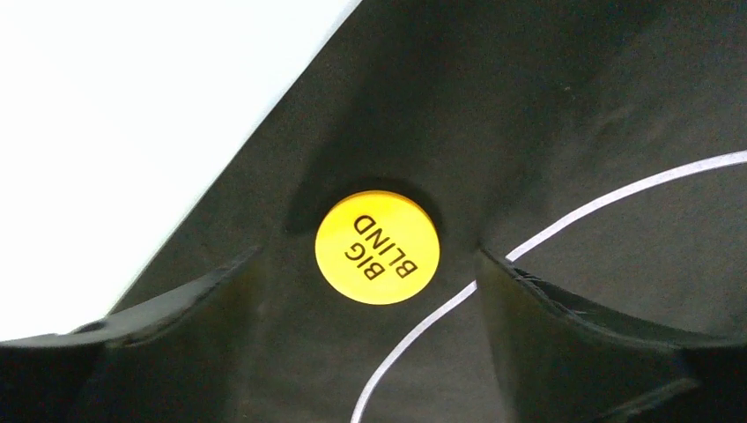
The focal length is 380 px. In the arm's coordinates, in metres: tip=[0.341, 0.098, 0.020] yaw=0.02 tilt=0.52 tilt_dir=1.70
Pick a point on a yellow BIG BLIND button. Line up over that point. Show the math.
Yellow BIG BLIND button: at (377, 238)
Where the gripper would land: (370, 252)
Error right in the picture ≈ 0.003 m
Error up in the picture ≈ 0.006 m
Picture right, in the arm's axes = (cos(yaw), sin(yaw)) = (cos(0.02), sin(0.02)) = (1.000, 0.020)
Picture up, in the arm's axes = (-sin(yaw), cos(yaw)) = (-0.020, 1.000)
Move = error right × picture right + error up × picture up = 0.003 × (1.000, 0.020) + 0.006 × (-0.020, 1.000) = (0.003, 0.006) m
New position = tip + move = (0.341, 0.098) + (0.003, 0.006) = (0.344, 0.104) m
Distance to move = √(0.003² + 0.006²) = 0.007 m
Lined up before moving (within 0.02 m)? 0.007 < 0.02, so yes
